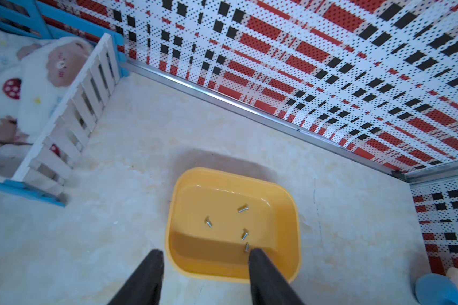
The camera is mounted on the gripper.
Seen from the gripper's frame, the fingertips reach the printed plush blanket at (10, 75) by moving 30.5 centimeters to the left, 6.9 centimeters up and 24.5 centimeters forward.
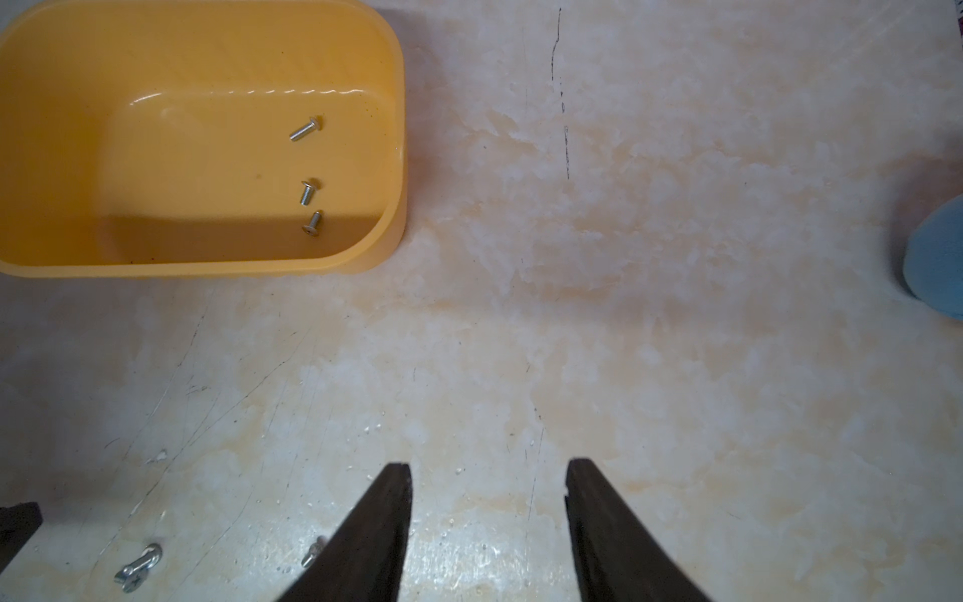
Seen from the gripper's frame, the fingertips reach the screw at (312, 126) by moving 13.5 centimeters to the left, 8.1 centimeters up and 22.6 centimeters forward.
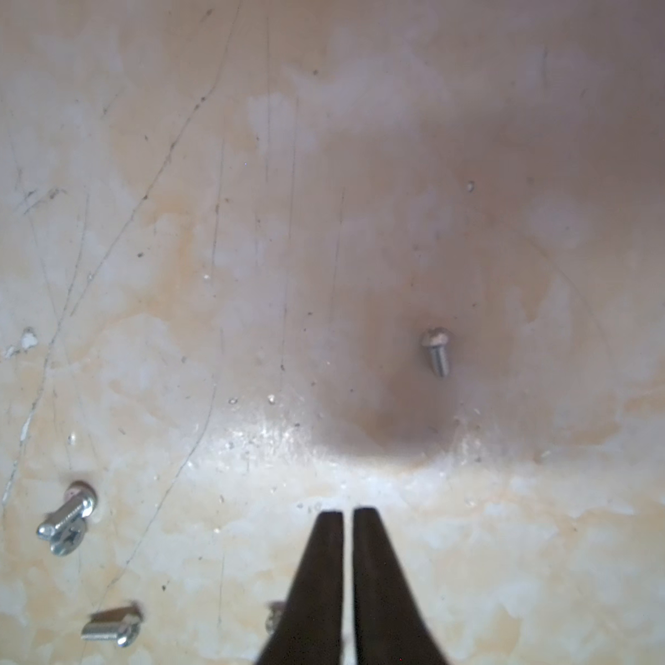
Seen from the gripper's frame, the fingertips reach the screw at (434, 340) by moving 2.8 centimeters to the right, 3.3 centimeters up and 4.0 centimeters forward.
